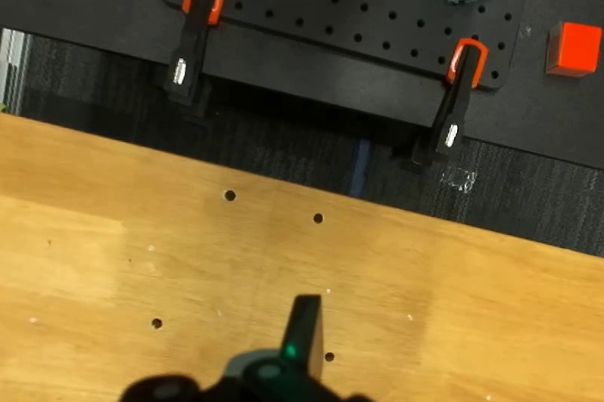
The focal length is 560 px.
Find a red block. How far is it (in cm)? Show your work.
Location: (574, 50)
Opposite edges: (548, 46), (600, 54)
Size in the image = √((600 − 548)² + (54 − 46)²) = 53 px
Physical size ≈ 4.7 cm
Depth = focal length × physical size / size in the image = 560 × 4.7 / 53 = 49.7 cm
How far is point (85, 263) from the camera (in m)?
0.492
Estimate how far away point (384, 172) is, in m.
1.278
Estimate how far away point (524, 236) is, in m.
1.274
